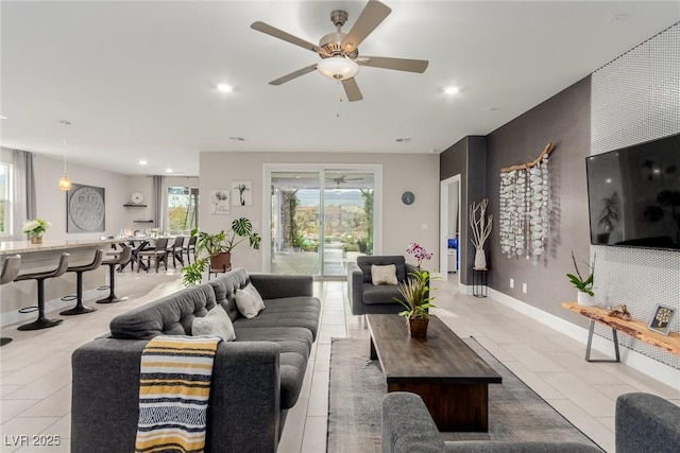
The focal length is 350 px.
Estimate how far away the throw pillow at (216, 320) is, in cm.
215.2
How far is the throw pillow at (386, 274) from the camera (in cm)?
441.8
